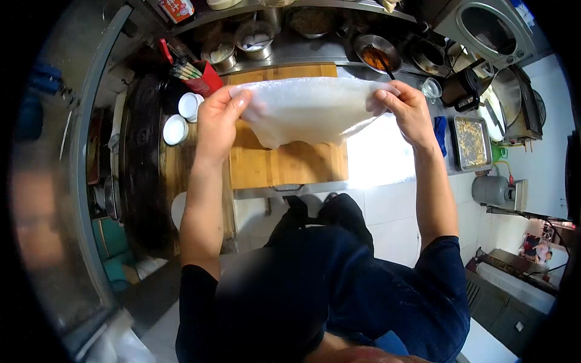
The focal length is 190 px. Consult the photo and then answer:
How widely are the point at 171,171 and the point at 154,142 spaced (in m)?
0.15

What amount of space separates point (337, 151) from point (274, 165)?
237mm

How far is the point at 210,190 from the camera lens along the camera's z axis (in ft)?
0.94

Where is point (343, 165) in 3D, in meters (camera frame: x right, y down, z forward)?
(0.172, -0.045, 0.669)

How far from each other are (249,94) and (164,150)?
639 millimetres

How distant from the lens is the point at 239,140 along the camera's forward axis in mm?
646

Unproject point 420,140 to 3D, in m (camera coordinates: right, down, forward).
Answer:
(0.209, -0.063, 0.258)

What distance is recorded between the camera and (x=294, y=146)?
2.191 feet

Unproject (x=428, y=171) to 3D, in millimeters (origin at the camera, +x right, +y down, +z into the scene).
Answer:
(248, -12, 284)

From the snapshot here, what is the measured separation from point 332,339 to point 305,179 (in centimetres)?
54.6

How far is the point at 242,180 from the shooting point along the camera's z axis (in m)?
0.68

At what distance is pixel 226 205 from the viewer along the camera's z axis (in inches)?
25.70

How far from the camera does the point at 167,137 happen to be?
0.59 metres

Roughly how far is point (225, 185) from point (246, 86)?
19.16 inches

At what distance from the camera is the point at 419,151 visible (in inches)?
11.28

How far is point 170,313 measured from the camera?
0.951 ft

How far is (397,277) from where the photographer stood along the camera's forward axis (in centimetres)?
24.4
